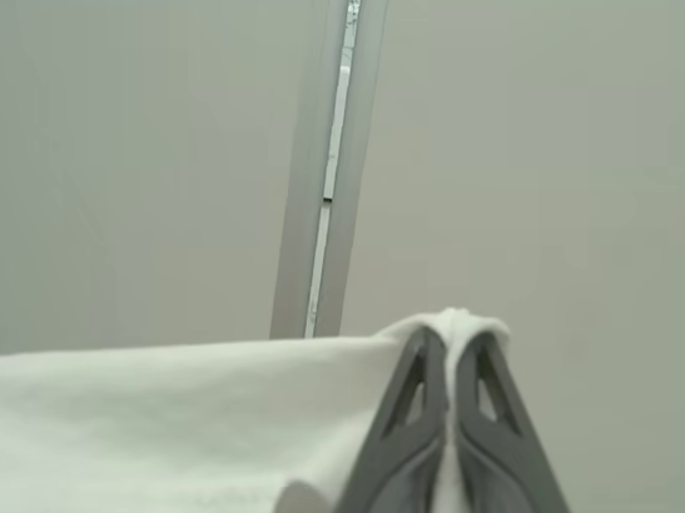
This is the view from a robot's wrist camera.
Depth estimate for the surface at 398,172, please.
The estimated depth of the surface at 398,172 from the camera is 53.7 centimetres.
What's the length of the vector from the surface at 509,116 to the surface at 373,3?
As the crow flies, the surface at 509,116 to the surface at 373,3 is 15.1 centimetres.
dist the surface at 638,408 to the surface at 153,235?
From the surface at 638,408 to the surface at 153,235 it is 45.8 centimetres.
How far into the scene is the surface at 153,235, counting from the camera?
The surface at 153,235 lies at roughly 59.4 centimetres from the camera.
